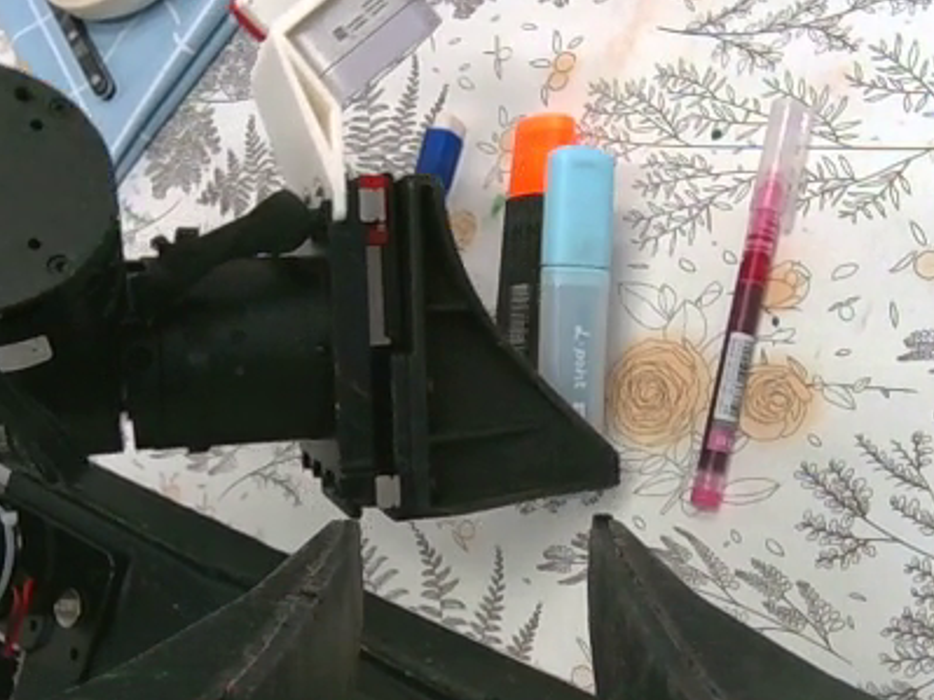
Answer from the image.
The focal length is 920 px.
Sweeping the gripper from the image's right edge toward its left edge, which object does it meet first, the magenta-red pen near (787,146) or the light blue cap near (579,172)?
the magenta-red pen
To push the light blue cap near (579,172) toward the magenta-red pen near (787,146), should I put my hand on the right or left side of the light blue cap near (579,172), as seen from the camera?
left
